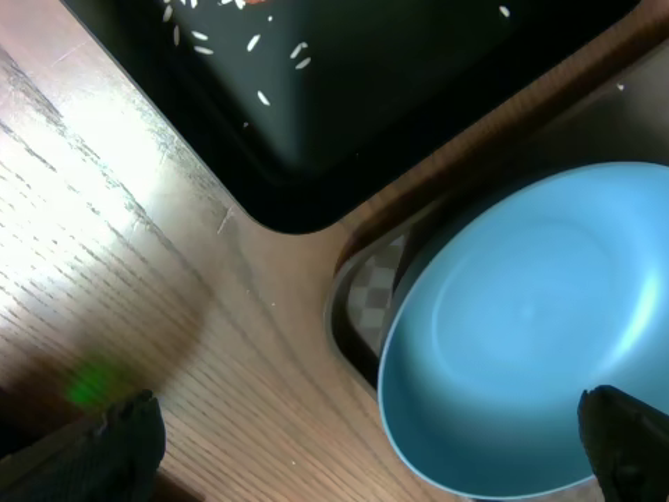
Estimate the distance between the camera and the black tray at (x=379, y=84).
Approx. 7.9 inches.
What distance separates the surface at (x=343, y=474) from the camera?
Approx. 11.9 inches.
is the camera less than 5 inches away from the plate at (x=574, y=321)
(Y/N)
N.
